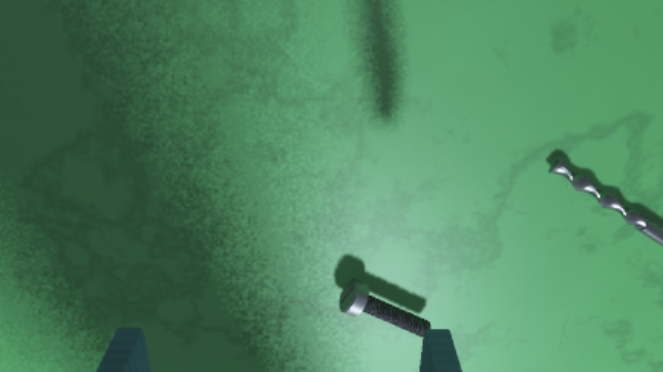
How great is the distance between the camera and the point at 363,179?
0.15m

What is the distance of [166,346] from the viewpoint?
18.2 cm

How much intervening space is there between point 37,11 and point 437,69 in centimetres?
9.9

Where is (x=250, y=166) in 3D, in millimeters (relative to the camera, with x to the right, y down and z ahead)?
(-23, -6, 146)

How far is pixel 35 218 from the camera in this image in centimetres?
15.2

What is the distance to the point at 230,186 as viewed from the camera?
149 mm

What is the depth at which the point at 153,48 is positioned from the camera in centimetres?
12.8

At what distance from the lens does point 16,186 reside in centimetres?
14.6

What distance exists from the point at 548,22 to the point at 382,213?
68 mm

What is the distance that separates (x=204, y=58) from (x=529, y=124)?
89mm

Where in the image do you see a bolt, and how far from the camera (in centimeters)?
(380, 308), 16.7 centimeters

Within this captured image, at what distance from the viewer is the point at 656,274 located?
0.17m

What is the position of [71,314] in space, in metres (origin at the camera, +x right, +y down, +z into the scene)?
(-0.088, 0.043, 0.172)

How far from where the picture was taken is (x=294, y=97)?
13.6cm
